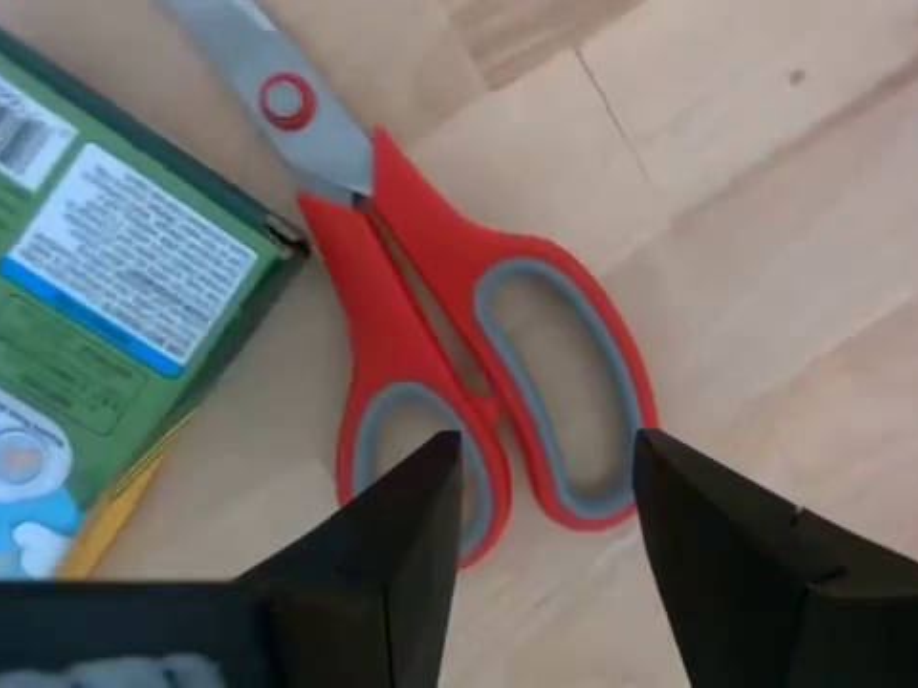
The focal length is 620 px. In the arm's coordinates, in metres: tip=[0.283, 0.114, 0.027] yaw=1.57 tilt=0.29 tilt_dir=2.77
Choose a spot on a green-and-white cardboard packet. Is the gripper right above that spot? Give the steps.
Green-and-white cardboard packet: pixel (35, 287)
Where the gripper would land: (521, 419)
Error right in the picture ≈ -0.086 m
Error up in the picture ≈ 0.030 m
Picture right, in the arm's axes = (cos(yaw), sin(yaw)) = (cos(1.57), sin(1.57)) = (0.001, 1.000)
Picture up, in the arm's axes = (-sin(yaw), cos(yaw)) = (-1.000, 0.001)
Move = error right * picture right + error up * picture up = -0.086 * (0.001, 1.000) + 0.030 * (-1.000, 0.001) = (-0.030, -0.086) m
Goal = tip + move = (0.283, 0.114) + (-0.030, -0.086) = (0.253, 0.028) m
Distance to move = sqrt((-0.030)^2 + (-0.086)^2) = 0.091 m
Lined up (within 0.02 m)? 0.091 >= 0.02, so no
